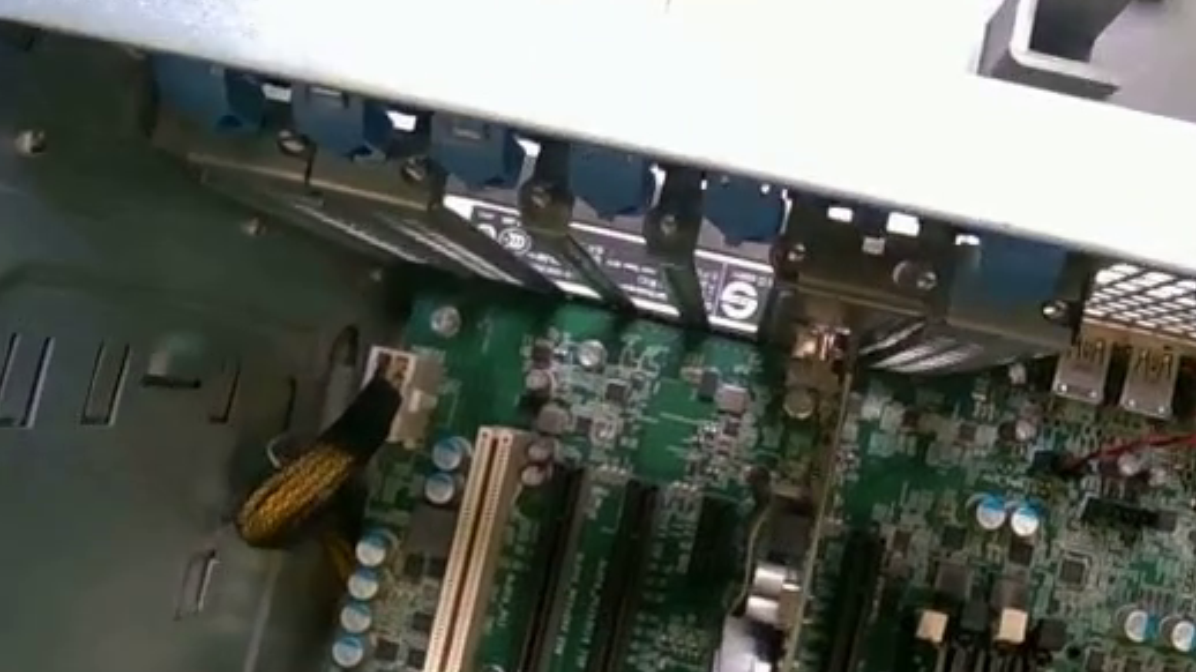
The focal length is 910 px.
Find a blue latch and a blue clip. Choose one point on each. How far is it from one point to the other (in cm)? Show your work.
Blue latch: at (481, 153), depth ≈ 13.0 cm
Blue clip: at (208, 95), depth ≈ 13.1 cm
Offset in the image plane ≈ 4.1 cm
Depth offset = 13.1 - 13.0 = 0.1 cm
Straight-line distance = √(offset in the image plane² + depth offset²) = √(4.1² + 0.1²) = 4.1 cm
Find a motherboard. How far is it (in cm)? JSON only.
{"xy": [640, 525], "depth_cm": 24.0}
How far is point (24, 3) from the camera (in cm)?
10.2
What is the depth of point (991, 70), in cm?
24.2
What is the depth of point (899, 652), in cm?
24.6
